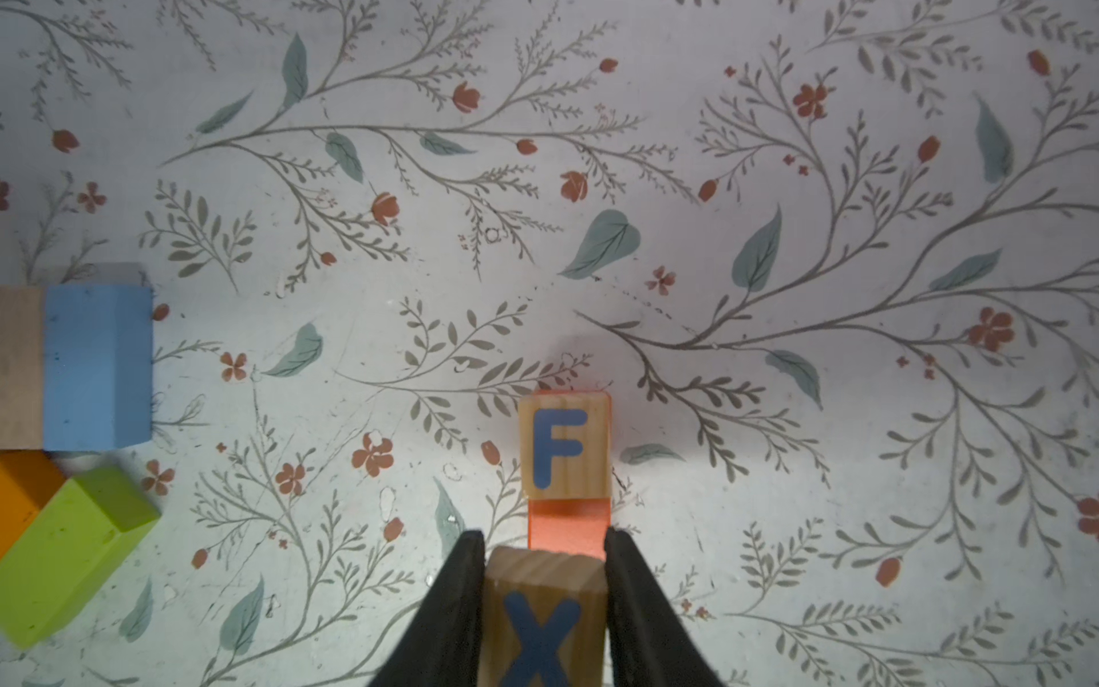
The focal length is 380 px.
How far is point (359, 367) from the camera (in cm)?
15.7
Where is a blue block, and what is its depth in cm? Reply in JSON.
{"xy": [97, 404], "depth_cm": 14.7}
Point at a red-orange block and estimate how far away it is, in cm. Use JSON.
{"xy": [566, 523], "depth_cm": 13.7}
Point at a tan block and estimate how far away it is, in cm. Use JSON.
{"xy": [547, 580], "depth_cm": 8.8}
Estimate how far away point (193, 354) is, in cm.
16.1
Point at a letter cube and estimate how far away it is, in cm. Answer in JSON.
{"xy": [562, 421], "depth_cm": 12.3}
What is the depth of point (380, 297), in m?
0.157
